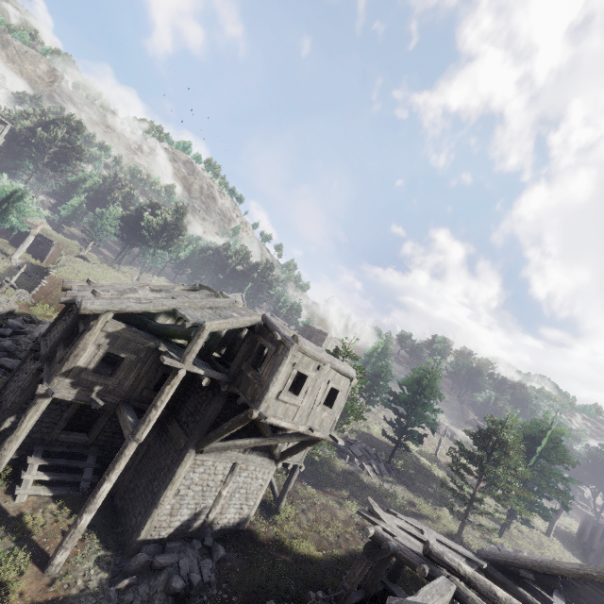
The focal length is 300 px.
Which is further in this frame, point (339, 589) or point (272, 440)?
point (272, 440)

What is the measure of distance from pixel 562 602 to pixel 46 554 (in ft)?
63.9

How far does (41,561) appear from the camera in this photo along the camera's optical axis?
977 cm

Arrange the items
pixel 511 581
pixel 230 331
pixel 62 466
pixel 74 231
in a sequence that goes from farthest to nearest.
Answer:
1. pixel 74 231
2. pixel 230 331
3. pixel 62 466
4. pixel 511 581

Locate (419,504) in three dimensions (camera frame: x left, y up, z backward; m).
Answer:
(-9.11, -15.69, -23.41)

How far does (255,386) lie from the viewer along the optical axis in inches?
449

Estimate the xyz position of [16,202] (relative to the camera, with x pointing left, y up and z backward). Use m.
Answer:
(28.54, 9.95, -30.19)

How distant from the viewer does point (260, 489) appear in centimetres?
1468

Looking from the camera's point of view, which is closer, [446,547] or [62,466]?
[446,547]

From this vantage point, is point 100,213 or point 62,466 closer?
point 62,466

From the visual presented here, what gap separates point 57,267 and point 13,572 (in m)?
23.4

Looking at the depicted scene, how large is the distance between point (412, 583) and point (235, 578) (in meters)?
9.55

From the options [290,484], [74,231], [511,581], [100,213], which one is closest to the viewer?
[511,581]

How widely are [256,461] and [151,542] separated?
186 inches

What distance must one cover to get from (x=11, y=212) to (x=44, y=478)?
96.9ft

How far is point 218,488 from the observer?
42.7 feet

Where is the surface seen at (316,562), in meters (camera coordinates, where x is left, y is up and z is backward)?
(-0.67, -11.86, -13.78)

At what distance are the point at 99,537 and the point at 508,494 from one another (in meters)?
22.8

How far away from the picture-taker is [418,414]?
2792cm

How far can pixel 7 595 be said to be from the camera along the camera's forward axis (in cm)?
836

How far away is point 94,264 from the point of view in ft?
113

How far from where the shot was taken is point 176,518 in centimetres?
1195

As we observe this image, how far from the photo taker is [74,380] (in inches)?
437
